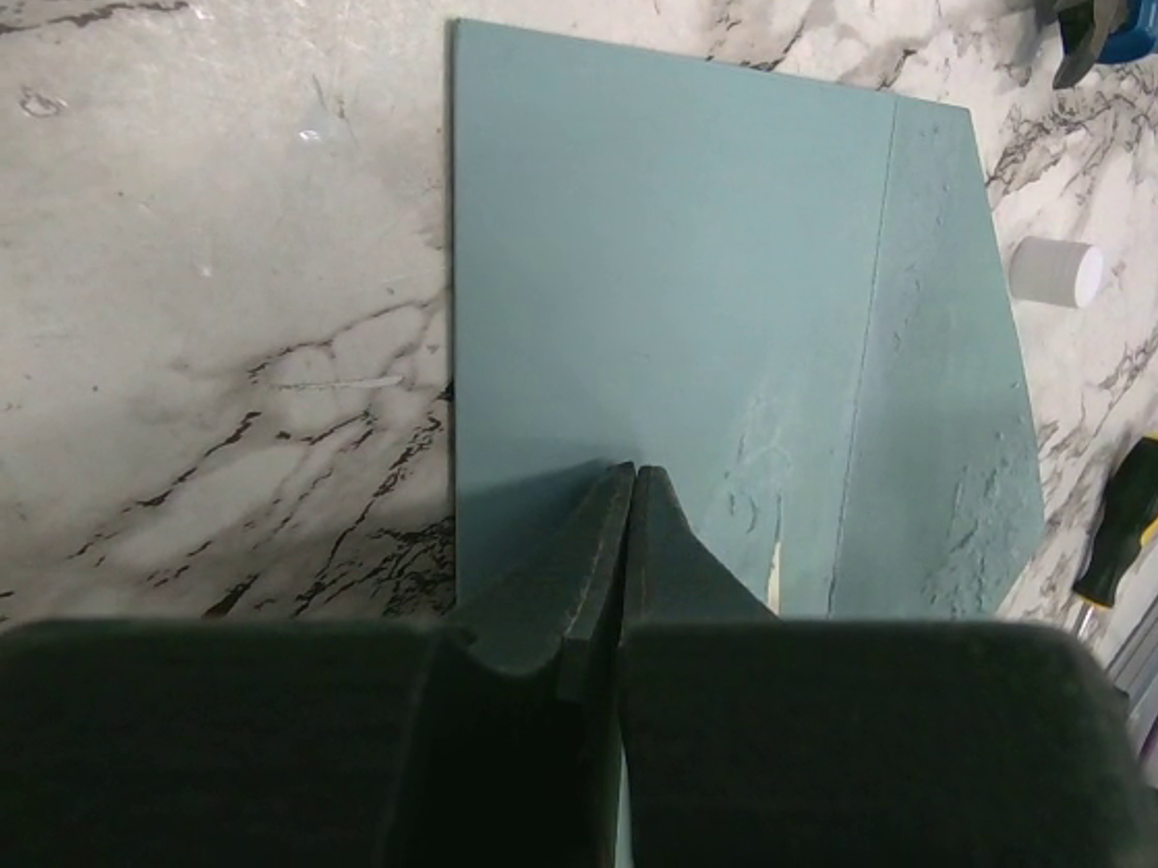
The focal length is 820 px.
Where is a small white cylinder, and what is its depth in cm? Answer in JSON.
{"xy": [1057, 272], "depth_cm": 24.2}
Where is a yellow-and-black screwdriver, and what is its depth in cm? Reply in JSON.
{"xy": [1144, 485], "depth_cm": 36.5}
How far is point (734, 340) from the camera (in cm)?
16.6
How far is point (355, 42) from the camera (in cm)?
10.3
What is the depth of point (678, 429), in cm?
16.1
